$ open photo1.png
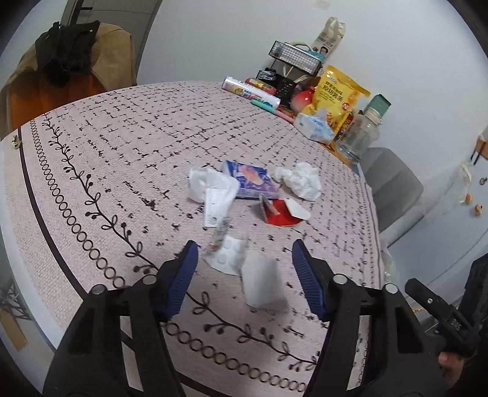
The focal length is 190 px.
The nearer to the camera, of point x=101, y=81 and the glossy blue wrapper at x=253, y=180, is the glossy blue wrapper at x=253, y=180.
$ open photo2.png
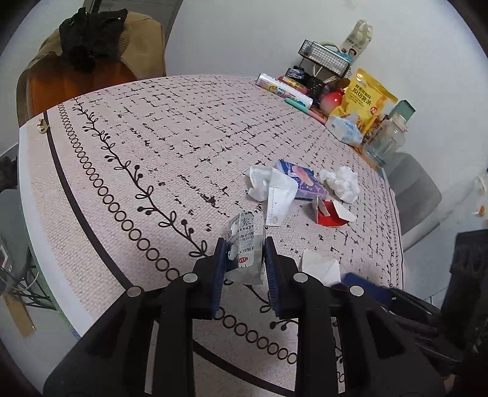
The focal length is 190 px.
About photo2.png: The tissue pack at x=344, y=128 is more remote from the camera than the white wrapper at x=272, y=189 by 0.311 metres.
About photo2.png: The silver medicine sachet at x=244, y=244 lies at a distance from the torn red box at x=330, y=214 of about 0.162 metres.
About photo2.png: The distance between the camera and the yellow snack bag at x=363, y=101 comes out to 0.583 metres.
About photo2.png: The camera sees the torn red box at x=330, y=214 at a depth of 0.229 metres.
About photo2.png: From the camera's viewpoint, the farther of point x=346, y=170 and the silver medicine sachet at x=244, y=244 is point x=346, y=170.
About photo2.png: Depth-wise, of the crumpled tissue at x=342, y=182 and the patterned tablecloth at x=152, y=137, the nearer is the patterned tablecloth.
